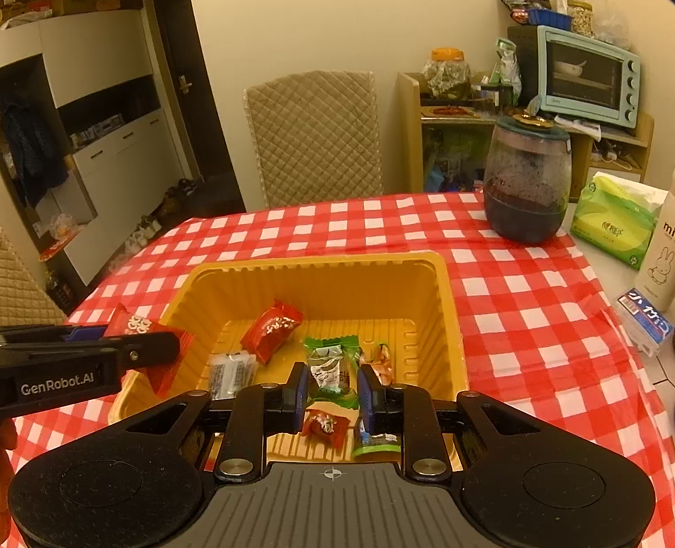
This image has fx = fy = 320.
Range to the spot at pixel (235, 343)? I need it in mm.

Approximately 340 mm.

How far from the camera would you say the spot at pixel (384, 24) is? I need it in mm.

Maybe 935 mm.

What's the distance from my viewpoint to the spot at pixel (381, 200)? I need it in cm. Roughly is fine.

Roughly 54 cm.

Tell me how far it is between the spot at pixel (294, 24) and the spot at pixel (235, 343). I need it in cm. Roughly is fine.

Looks like 118 cm.

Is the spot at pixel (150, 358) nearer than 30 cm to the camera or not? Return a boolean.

true

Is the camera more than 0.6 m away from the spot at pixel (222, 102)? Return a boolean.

true

